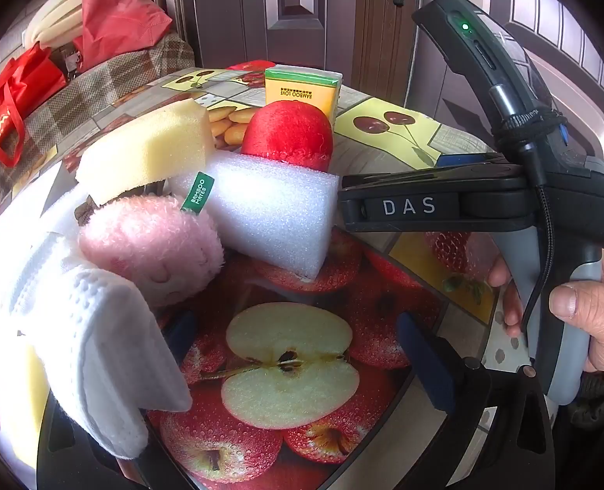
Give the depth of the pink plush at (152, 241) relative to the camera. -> approx. 3 in
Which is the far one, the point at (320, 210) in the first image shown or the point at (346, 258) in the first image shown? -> the point at (346, 258) in the first image shown
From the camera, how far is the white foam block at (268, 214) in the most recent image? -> approx. 4 in
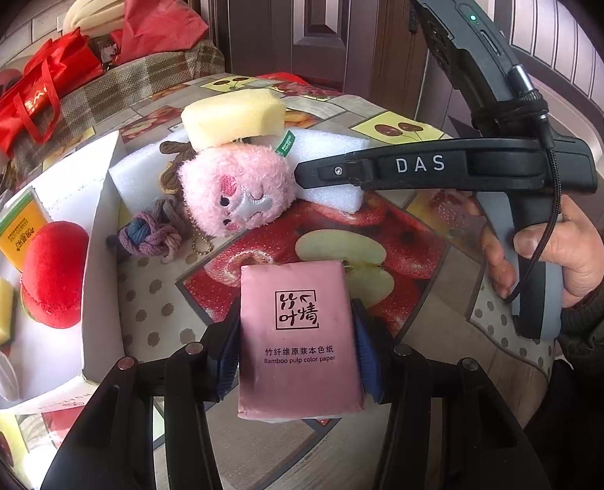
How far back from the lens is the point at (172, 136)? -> approx. 7 in
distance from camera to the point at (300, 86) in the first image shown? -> approx. 5 in
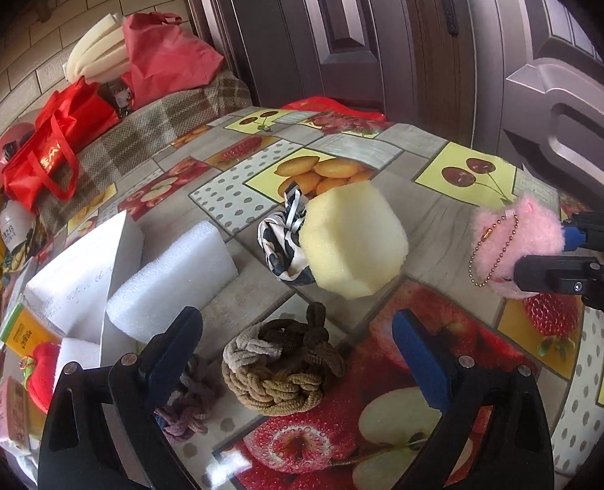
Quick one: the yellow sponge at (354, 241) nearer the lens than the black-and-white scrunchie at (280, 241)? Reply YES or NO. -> YES
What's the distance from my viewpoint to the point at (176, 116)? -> approx. 21 in
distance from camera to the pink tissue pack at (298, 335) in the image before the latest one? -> approx. 4 in
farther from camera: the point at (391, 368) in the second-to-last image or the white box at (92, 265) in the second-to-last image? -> the white box at (92, 265) in the second-to-last image
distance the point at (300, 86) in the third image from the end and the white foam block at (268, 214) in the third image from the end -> approx. 4 in
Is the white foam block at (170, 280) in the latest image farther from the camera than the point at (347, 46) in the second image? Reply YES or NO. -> NO
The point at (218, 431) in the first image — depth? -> approx. 3 in
